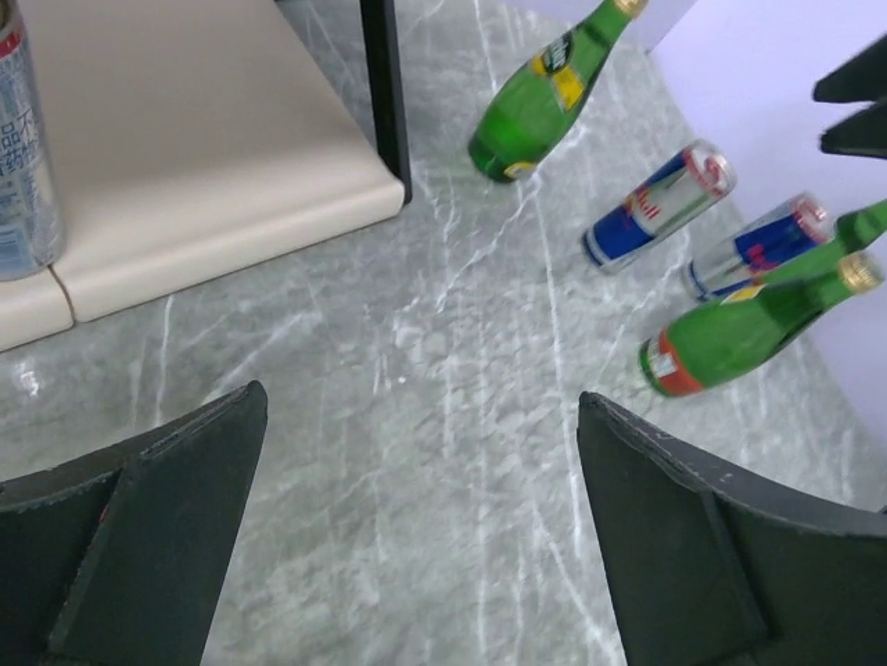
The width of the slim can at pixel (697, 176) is 2.0 inches.
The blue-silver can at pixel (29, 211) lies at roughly 8.9 inches from the camera.
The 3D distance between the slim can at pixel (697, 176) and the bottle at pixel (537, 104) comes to 5.5 inches.
